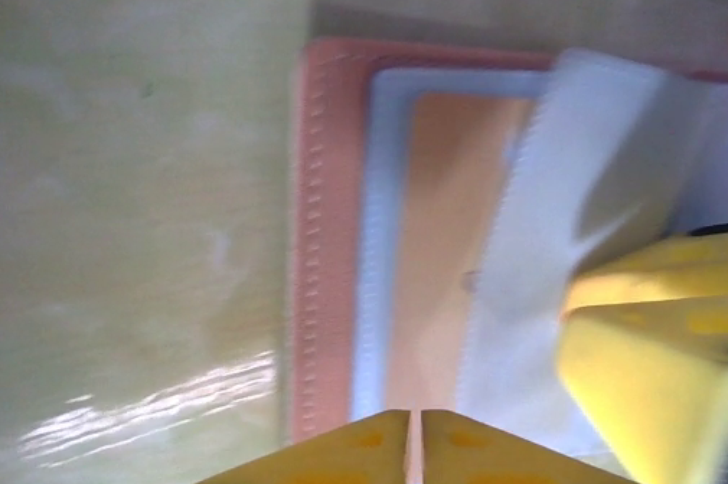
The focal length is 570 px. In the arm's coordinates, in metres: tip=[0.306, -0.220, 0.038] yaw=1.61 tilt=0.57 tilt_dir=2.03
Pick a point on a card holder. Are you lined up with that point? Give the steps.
Card holder: pixel (325, 241)
Where the gripper would land: (353, 339)
Gap right in the image ≈ -0.005 m
Gap up in the image ≈ 0.022 m
Image right, in the arm's axes = (cos(yaw), sin(yaw)) = (cos(1.61), sin(1.61)) = (-0.039, 0.999)
Image up, in the arm's axes = (-sin(yaw), cos(yaw)) = (-0.999, -0.039)
Move = gap right * image right + gap up * image up = -0.005 * (-0.039, 0.999) + 0.022 * (-0.999, -0.039) = (-0.022, -0.006) m
Goal = tip + move = (0.306, -0.220) + (-0.022, -0.006) = (0.284, -0.226) m
Length of the move = sqrt((-0.022)^2 + (-0.006)^2) = 0.023 m
Lined up (within 0.02 m)? 0.023 >= 0.02, so no
